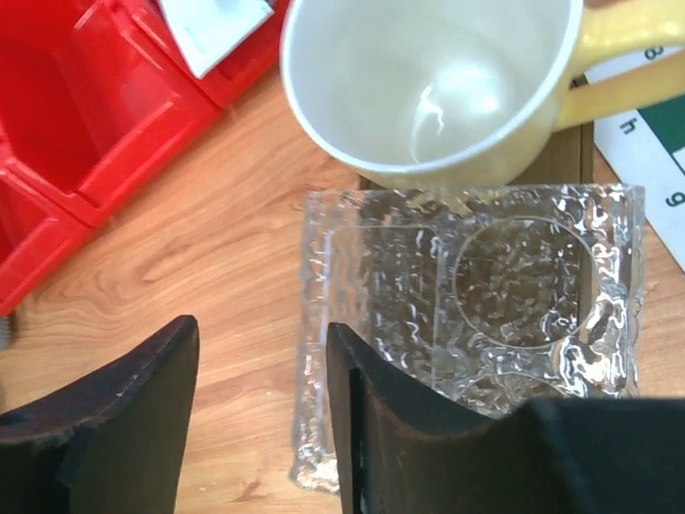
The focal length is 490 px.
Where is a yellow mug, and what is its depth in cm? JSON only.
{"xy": [433, 99], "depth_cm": 22.5}
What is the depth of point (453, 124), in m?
0.22
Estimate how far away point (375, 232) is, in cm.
15.7
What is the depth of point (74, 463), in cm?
6.3
